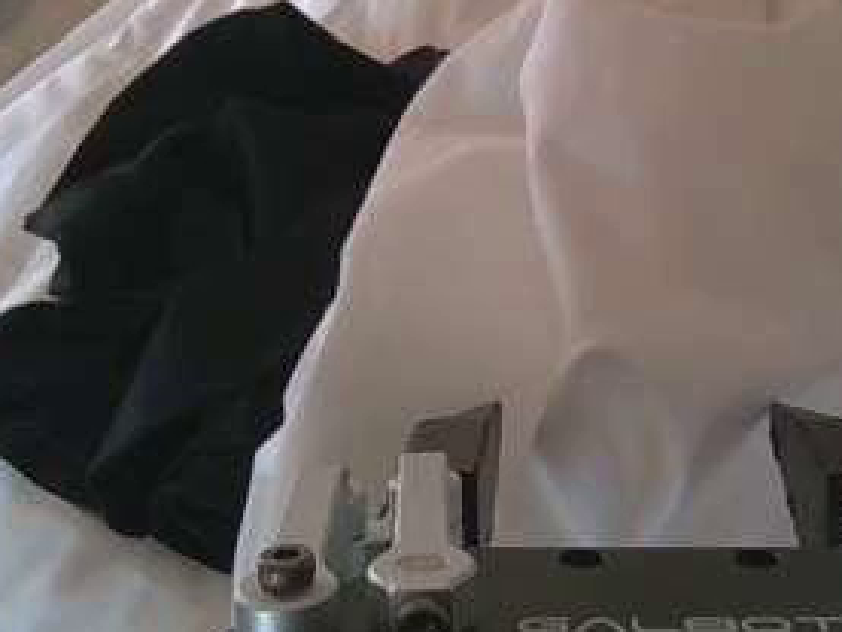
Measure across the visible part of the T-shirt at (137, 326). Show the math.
Actual span ≈ 27.4 cm
Edge pixels: (66, 503), (268, 7)
Span in the image = √((268 - 66)² + (503 - 7)²) = 536 px
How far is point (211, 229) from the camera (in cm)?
55.8
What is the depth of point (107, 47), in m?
0.916
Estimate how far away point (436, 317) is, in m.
0.220
